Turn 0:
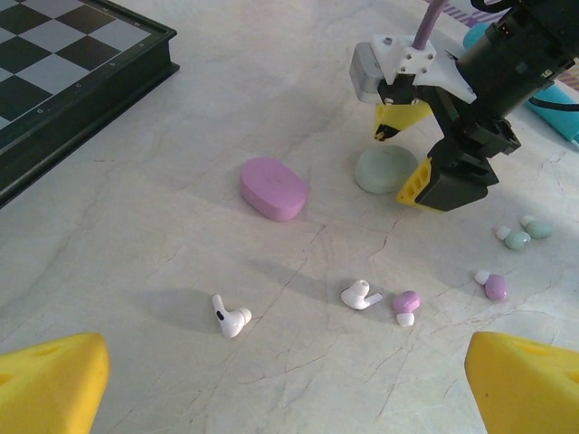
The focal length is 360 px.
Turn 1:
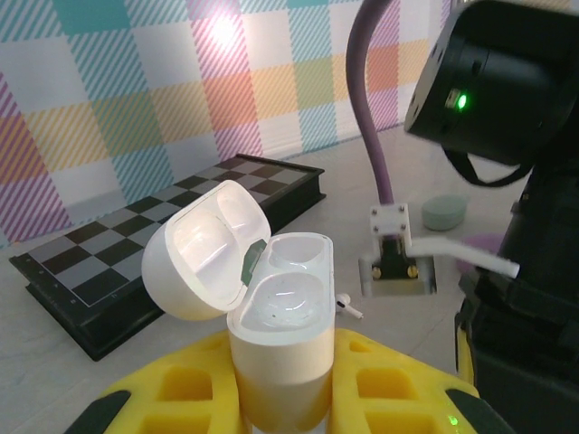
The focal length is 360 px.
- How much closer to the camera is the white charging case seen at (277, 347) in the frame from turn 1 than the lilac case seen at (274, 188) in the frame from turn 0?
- 226mm
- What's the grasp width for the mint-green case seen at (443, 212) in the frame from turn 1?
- 51mm
